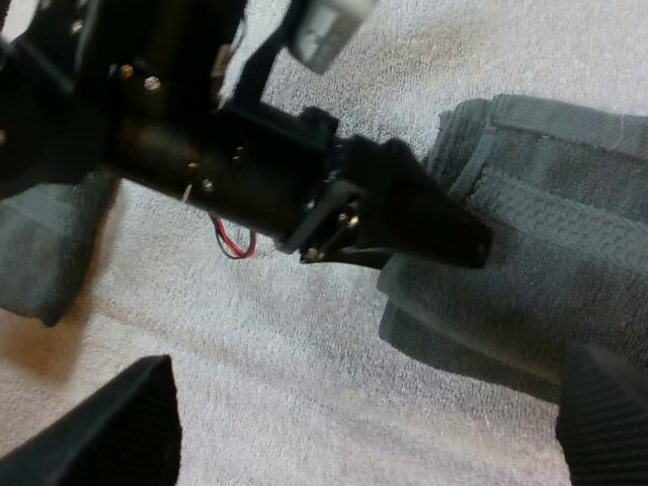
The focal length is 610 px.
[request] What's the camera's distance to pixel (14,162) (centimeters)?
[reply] Close to 22.2 centimeters.
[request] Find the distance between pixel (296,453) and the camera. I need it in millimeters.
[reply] It's roughly 380 millimeters from the lens.
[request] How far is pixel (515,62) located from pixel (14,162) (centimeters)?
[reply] It's about 28.2 centimeters.
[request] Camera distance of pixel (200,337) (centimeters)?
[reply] It's about 43.3 centimeters away.
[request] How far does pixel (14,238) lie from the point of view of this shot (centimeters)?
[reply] Depth: 49.6 centimeters.
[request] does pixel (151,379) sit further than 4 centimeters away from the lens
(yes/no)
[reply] Yes
